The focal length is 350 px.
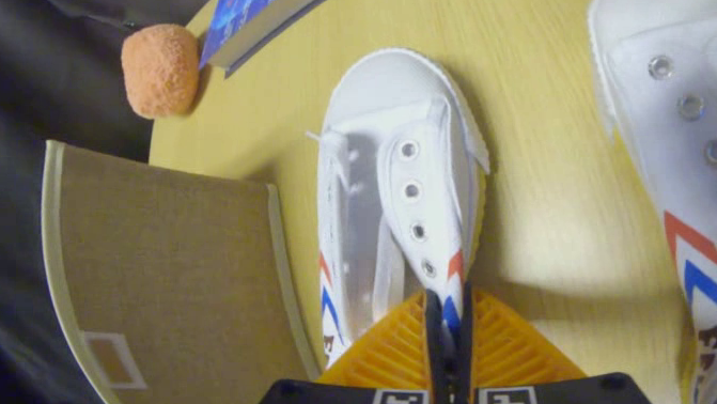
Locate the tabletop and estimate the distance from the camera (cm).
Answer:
(540, 31), 14.7 cm

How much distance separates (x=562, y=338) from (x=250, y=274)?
19.6 cm

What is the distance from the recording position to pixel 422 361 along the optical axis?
9.7 cm

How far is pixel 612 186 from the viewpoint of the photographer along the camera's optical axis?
4.93 inches

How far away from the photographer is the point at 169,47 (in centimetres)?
36.9

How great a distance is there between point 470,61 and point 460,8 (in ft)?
0.16

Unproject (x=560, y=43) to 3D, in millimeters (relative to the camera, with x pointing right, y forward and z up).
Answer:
(100, 140, 94)

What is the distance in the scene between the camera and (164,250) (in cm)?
18.7

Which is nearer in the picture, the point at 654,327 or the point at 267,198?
the point at 654,327

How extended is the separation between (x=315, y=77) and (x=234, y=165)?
13.2cm

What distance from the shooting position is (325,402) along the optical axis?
0.241ft

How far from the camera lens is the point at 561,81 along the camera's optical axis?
5.54 inches

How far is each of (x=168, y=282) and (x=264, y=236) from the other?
8.9 centimetres

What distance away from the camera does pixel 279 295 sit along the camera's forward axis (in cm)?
24.7

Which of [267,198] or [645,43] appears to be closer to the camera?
[645,43]

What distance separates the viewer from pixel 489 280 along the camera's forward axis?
16.4 centimetres

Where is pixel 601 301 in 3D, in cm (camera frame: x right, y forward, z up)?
(10.6, 12.7, -5.8)

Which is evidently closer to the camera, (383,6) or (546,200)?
(546,200)

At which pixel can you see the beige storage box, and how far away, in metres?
[172,278], 0.186 metres
